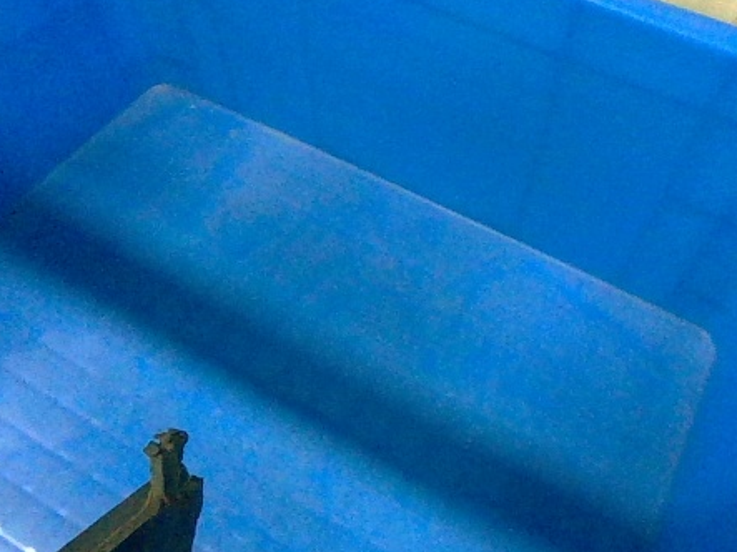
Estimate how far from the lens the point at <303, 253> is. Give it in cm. 39.0cm
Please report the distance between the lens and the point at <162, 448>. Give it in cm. 9.7cm
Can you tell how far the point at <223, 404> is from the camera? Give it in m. 0.341m
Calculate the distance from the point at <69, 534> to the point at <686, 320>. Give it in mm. 325mm
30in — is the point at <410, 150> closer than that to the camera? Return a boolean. true
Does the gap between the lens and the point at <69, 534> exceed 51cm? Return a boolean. false
